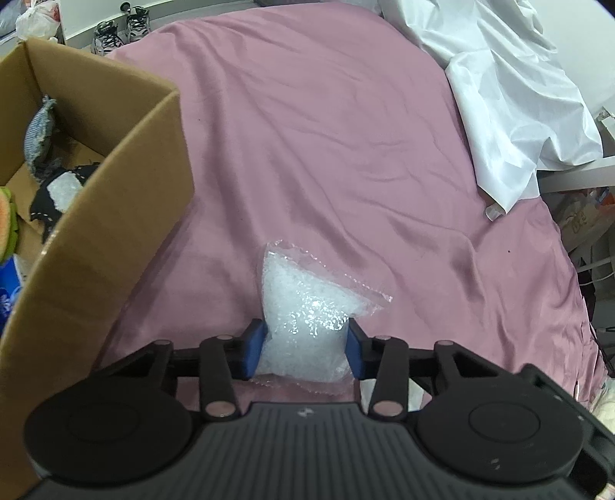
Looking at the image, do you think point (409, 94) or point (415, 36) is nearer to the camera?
point (409, 94)

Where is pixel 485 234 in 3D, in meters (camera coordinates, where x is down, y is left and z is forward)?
(-0.024, -0.182, 0.248)

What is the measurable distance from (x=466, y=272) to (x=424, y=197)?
7.9cm

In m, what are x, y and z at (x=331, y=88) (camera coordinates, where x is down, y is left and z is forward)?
(-0.166, -0.026, 0.247)

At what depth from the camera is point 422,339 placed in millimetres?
198

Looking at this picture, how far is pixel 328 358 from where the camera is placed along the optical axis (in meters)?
0.14

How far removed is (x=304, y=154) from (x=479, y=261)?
187mm

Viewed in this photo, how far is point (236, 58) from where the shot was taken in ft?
0.73

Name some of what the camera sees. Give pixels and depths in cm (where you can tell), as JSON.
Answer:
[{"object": "pink bedsheet", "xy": [326, 154], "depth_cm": 21.9}, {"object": "grey striped plush", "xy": [38, 130]}, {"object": "orange plush", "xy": [5, 219]}, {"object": "cardboard box", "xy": [115, 215], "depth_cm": 9.0}, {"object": "crumpled white sheet", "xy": [507, 84], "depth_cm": 35.8}]

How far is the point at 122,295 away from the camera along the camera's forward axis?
0.12m

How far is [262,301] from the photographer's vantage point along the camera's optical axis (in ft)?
0.48

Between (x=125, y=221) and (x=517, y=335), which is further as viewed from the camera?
(x=517, y=335)

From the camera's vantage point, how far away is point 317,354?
14.1cm

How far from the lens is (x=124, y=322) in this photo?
14.4cm

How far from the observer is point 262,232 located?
18.2 cm

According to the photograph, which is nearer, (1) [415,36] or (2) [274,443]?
(2) [274,443]

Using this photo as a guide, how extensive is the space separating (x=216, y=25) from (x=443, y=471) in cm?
37.5

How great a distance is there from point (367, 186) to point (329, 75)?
13.7 cm
